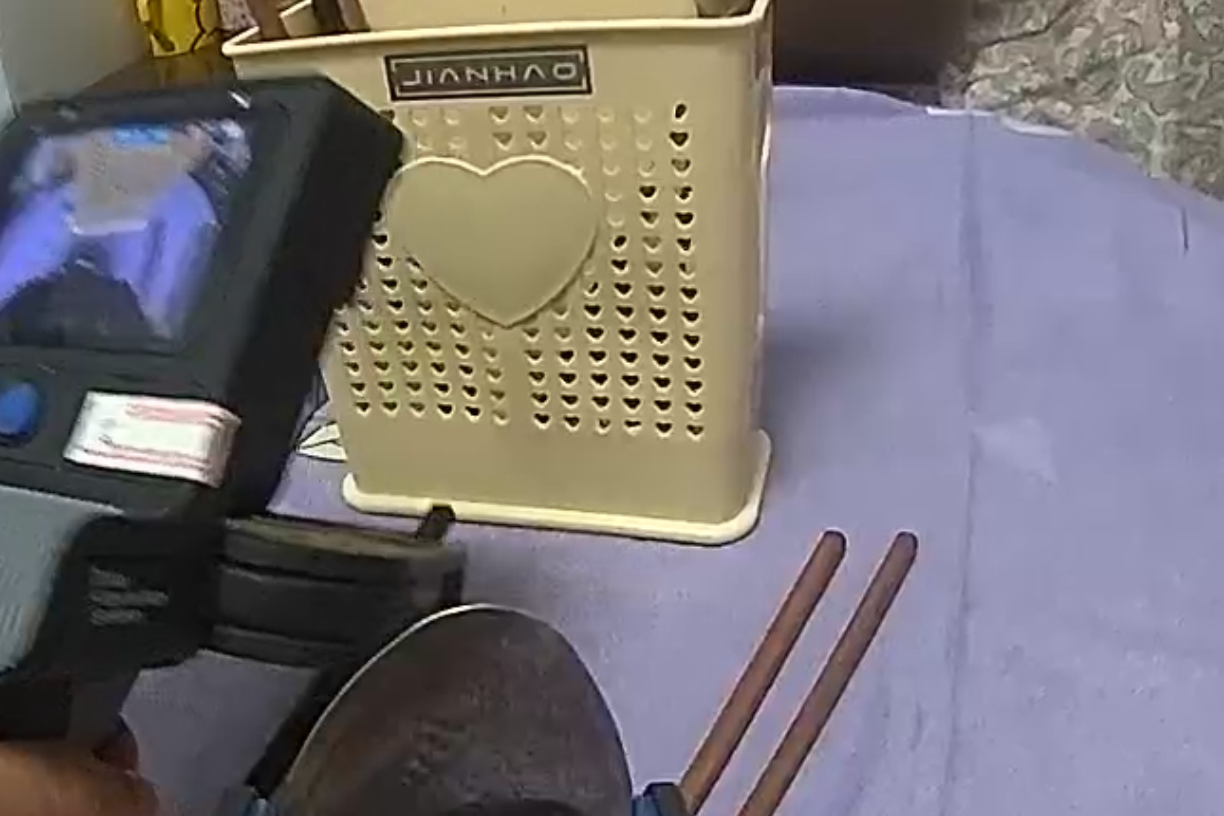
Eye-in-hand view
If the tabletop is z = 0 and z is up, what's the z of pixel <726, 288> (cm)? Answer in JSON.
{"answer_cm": 7.9}
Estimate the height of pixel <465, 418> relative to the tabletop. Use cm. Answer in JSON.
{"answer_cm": 3.2}
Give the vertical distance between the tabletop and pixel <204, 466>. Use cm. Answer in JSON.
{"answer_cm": 12.8}
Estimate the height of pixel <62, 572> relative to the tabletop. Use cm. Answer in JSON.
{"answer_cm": 13.0}
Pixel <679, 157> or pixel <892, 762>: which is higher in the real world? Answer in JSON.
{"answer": "pixel <679, 157>"}
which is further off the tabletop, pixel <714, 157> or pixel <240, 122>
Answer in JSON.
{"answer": "pixel <240, 122>"}
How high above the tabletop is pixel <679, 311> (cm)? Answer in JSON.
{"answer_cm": 7.2}
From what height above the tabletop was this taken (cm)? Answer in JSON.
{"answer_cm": 21.4}
